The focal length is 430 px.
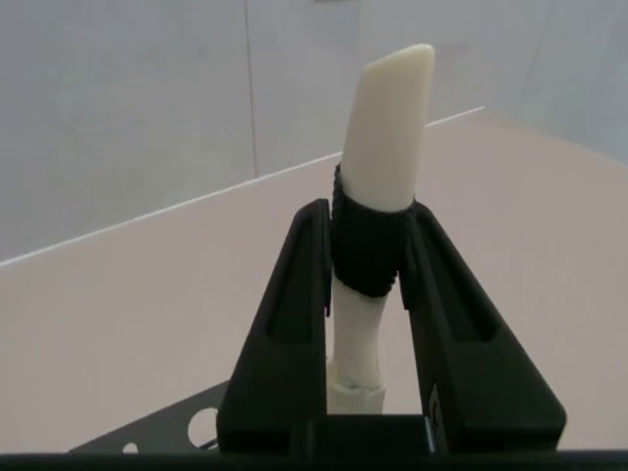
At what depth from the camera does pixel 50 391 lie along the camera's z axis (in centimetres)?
42.7

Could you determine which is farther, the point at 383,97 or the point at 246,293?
the point at 246,293

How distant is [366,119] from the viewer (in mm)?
97

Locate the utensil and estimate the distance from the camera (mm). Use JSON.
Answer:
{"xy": [385, 118], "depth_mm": 95}

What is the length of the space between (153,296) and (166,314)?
36 mm

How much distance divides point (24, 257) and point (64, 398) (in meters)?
0.232

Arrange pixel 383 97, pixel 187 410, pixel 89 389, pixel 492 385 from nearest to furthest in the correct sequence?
pixel 492 385, pixel 383 97, pixel 187 410, pixel 89 389

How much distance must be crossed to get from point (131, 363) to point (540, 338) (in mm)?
464

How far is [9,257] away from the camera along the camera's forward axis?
55.4cm

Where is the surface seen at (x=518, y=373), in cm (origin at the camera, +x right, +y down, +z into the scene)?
(3.4, 2.3, 6.9)

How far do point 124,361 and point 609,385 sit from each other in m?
0.523

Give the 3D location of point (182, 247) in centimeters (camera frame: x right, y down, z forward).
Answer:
(-18.0, 1.7, 59.3)

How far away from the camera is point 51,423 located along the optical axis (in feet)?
1.321

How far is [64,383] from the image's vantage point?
43.5cm

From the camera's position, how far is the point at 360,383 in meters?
0.133

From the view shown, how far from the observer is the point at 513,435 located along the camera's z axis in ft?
0.201

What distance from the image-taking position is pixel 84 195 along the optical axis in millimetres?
562

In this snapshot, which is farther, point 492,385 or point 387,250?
point 387,250
